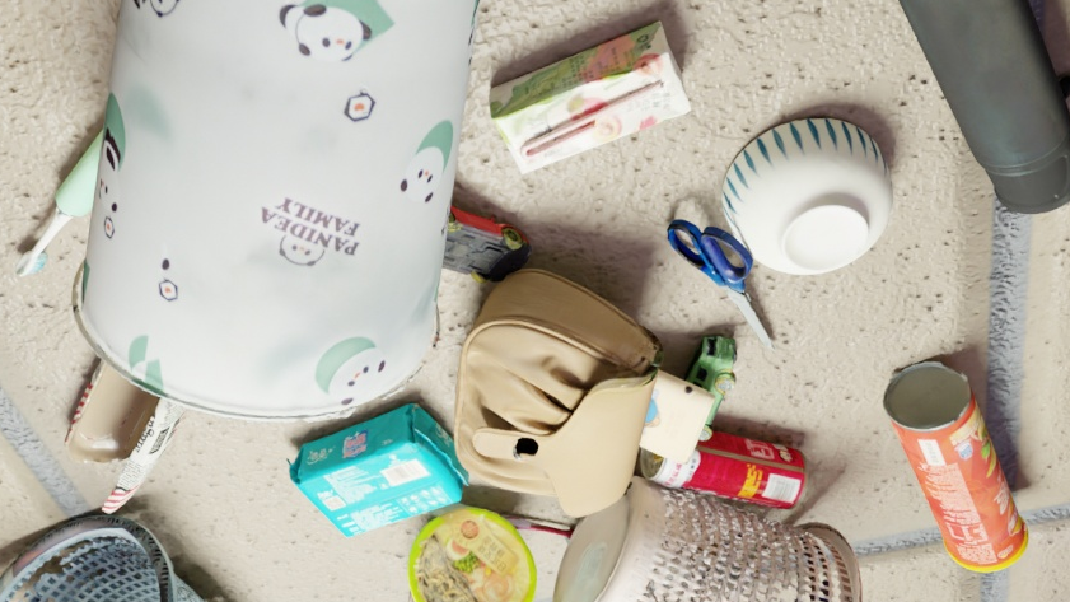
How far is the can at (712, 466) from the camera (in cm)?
98.9
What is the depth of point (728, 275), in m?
0.880
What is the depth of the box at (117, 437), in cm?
91.3
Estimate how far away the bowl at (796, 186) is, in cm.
81.4
